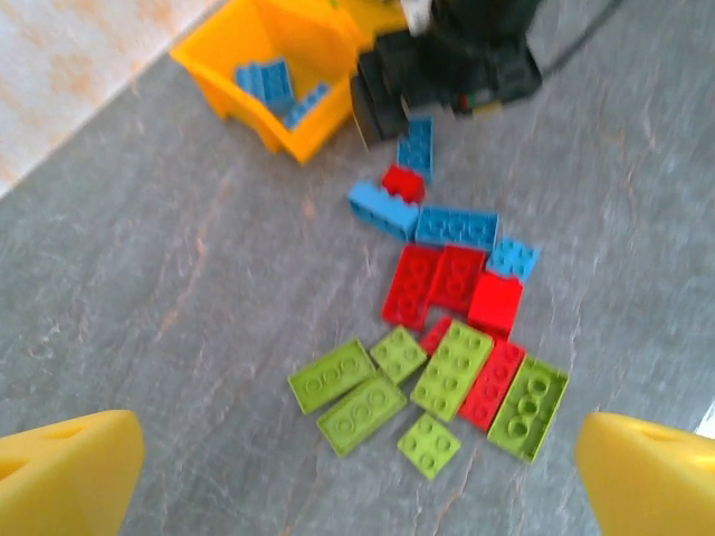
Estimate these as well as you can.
<question>Which lies at a shorter distance from the camera: point (527,278) or point (353,48)? Answer in a sentence.</question>
<answer>It's point (527,278).</answer>
<question>How far from point (353,48) is point (527,278) in centimetres? Tell me briefly.</question>
<answer>Roughly 26.7 centimetres in a straight line.</answer>
<question>Looking at this photo, is point (379,275) farther from the camera than point (675,395)? Return a boolean.</question>
<answer>true</answer>
<question>For this image, is point (270,283) less than 17 centimetres away from the camera? Return a boolean.</question>
<answer>false</answer>
<question>Let me know whether point (197,420) is farther from the camera than 30 centimetres. Return a boolean.</question>
<answer>true</answer>
<question>Using depth, how far is point (675,395) from point (270,283) in centimetres? Answer in a sentence.</question>
<answer>The distance is about 32.1 centimetres.</answer>
